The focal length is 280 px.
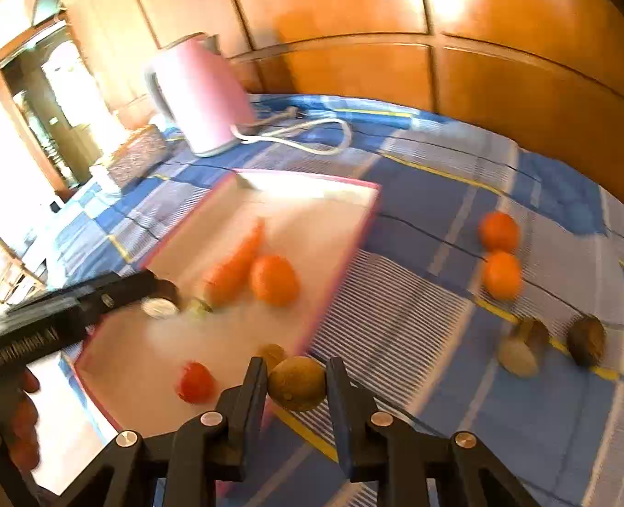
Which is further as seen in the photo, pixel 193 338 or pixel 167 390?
pixel 193 338

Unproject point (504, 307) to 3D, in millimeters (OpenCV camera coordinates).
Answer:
(158, 38, 189)

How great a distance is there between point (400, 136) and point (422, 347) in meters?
0.313

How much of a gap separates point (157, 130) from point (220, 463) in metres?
0.684

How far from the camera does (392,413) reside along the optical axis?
15.3 centimetres

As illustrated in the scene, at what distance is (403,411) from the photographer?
0.499 ft

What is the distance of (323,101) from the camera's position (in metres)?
0.499

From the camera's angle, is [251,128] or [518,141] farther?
[251,128]

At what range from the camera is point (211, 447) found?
6.1 centimetres

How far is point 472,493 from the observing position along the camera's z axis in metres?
0.040

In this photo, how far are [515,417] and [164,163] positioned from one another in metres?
0.716

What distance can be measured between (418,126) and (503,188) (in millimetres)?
201

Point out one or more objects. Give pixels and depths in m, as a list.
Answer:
- brown kiwi (297, 383): 0.107 m

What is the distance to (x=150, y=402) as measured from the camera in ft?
0.585

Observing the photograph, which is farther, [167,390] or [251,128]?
[251,128]

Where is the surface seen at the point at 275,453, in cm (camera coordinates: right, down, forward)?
(-2.2, 12.6, 14.5)

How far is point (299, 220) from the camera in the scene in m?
0.293

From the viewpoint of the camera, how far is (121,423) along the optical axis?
152mm
